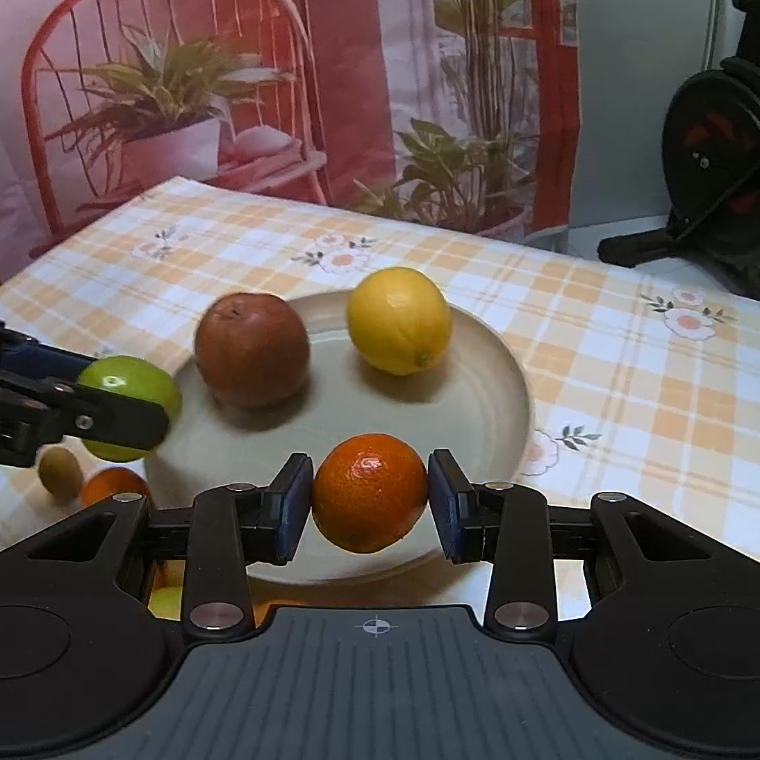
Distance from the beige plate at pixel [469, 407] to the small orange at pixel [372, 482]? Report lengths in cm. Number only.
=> 14.6
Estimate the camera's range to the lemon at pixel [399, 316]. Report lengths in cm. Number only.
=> 26.7
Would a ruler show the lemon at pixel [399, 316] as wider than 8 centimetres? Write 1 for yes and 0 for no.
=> 0
